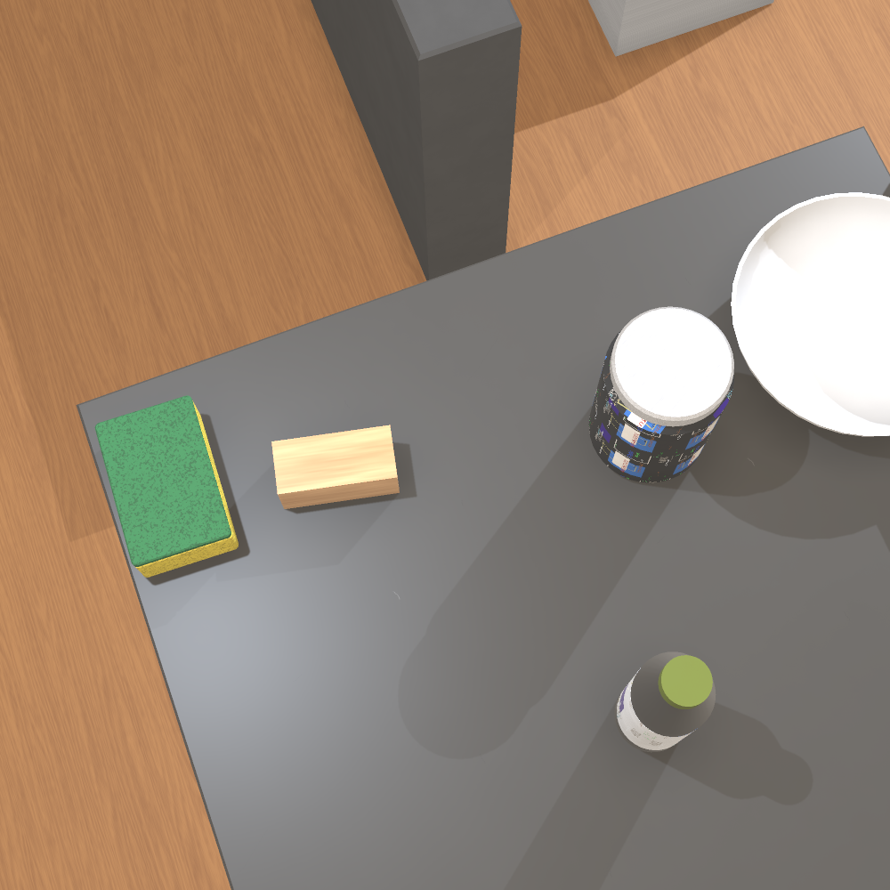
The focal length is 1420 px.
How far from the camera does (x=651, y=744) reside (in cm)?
93.1

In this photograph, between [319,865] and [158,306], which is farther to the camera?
[158,306]

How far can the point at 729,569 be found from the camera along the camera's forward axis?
101.1 centimetres

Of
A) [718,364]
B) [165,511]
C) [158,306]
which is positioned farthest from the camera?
[158,306]

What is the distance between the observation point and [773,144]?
6.729 ft

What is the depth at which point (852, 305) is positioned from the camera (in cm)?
106.8

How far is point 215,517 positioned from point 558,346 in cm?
28.6

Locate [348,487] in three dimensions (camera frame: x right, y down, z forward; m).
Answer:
(-0.068, 0.030, 0.998)

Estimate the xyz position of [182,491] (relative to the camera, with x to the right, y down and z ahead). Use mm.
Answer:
(-183, 33, 990)

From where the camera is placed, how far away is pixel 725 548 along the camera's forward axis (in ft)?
3.332

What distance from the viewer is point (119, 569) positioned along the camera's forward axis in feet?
6.129

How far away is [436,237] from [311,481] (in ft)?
2.969

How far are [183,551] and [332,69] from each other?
1281mm

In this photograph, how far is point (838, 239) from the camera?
107.1 centimetres

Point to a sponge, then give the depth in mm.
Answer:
(165, 487), 991 mm

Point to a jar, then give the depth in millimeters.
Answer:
(660, 393), 906 millimeters

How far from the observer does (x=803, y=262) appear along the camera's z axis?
107.2 centimetres

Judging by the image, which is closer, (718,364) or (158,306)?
(718,364)

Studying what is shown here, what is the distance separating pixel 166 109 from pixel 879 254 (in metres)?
1.297
